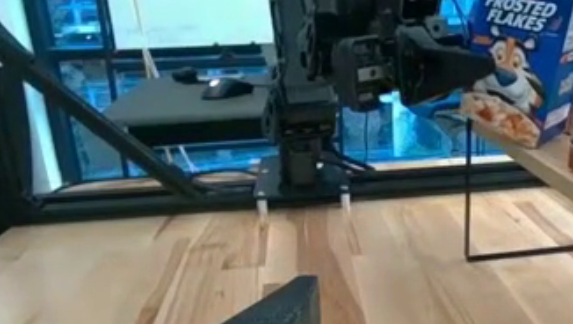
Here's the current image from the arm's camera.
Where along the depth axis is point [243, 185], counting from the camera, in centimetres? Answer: That's 80.9 centimetres.
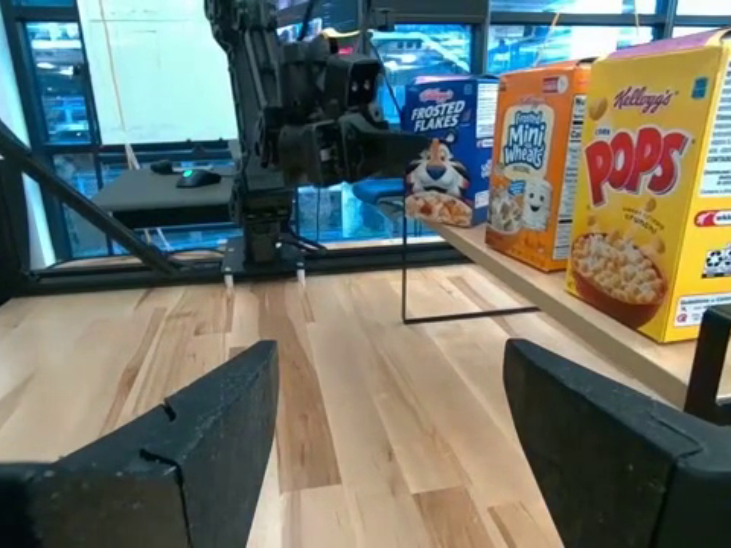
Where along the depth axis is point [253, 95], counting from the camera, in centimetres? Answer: That's 65.2 centimetres.
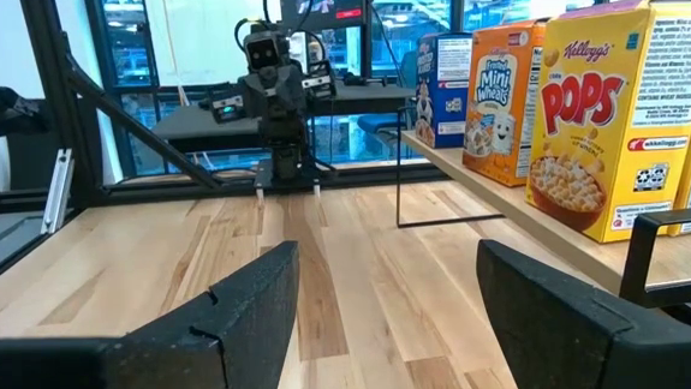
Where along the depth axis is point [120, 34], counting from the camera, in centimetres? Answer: That's 336.0 centimetres.
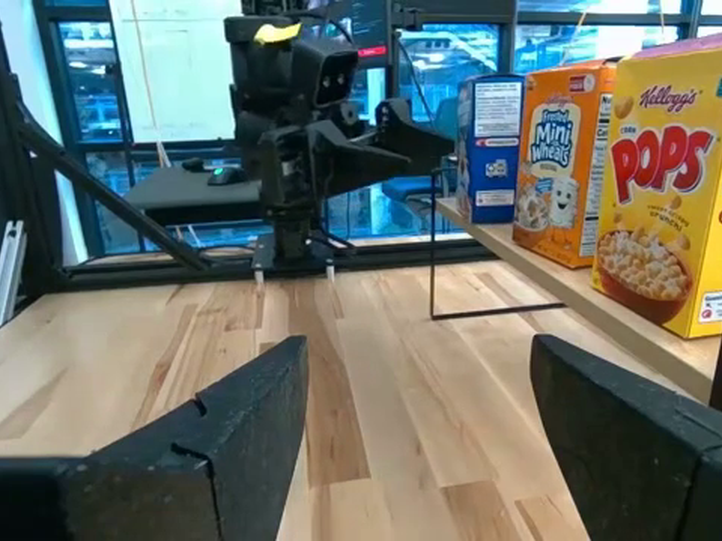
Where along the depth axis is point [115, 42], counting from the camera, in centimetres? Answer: That's 298.6 centimetres.
